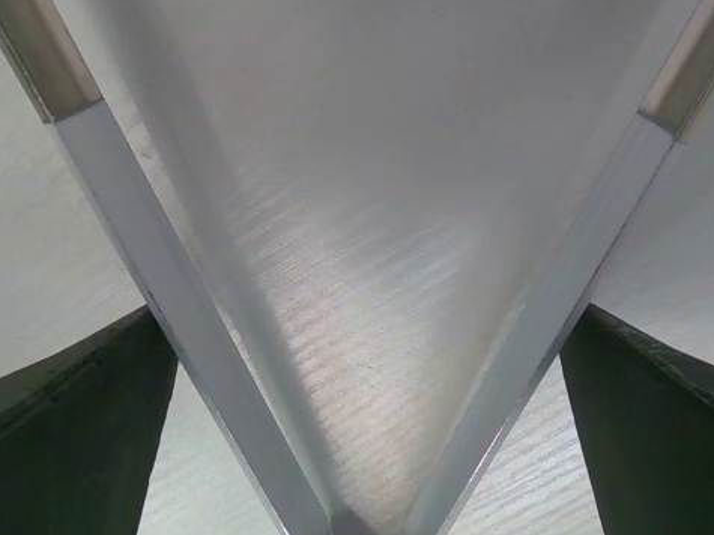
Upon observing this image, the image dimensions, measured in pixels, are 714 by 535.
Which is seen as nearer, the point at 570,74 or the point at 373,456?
the point at 570,74

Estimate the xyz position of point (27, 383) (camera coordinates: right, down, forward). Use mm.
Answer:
(-49, 17, 98)

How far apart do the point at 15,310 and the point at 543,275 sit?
130mm

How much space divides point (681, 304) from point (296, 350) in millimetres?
92

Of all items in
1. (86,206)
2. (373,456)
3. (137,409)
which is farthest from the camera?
(373,456)

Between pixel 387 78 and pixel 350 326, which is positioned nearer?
pixel 387 78

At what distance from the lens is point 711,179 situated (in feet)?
0.45

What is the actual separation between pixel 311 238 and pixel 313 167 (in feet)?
0.06

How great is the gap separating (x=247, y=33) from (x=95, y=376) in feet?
0.24

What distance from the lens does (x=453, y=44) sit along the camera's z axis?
12.9 cm

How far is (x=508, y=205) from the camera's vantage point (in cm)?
14.2

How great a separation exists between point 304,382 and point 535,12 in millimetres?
102

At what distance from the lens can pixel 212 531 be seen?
0.19 metres

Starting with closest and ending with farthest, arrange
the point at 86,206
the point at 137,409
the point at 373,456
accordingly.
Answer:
1. the point at 137,409
2. the point at 86,206
3. the point at 373,456

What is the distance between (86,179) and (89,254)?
0.02 metres

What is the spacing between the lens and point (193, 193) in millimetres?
147

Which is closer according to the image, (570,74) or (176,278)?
(570,74)

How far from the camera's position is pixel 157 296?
151mm

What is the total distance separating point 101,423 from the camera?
0.11 metres

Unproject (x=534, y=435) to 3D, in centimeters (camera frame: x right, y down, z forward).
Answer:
(4.6, 4.3, 16.6)

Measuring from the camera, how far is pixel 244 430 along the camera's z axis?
0.17 m

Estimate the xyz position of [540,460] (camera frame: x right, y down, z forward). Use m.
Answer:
(0.048, 0.050, 0.169)

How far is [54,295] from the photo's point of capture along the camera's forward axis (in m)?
0.16
